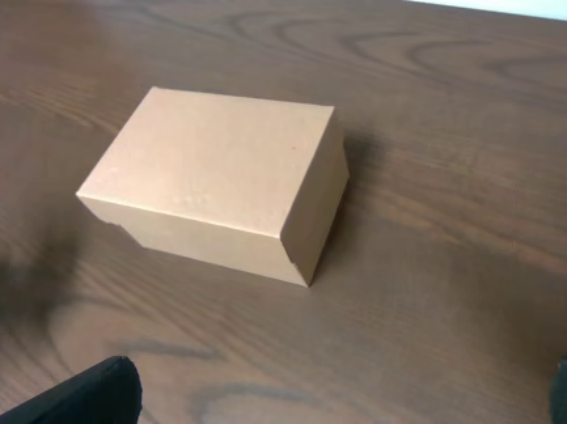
How far ahead of your fingertips is the box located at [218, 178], counting only the way the gripper faces? Approximately 10.1 inches.
Is the pointing axis of your fingers within 2 inches of the box? (Y/N) N.
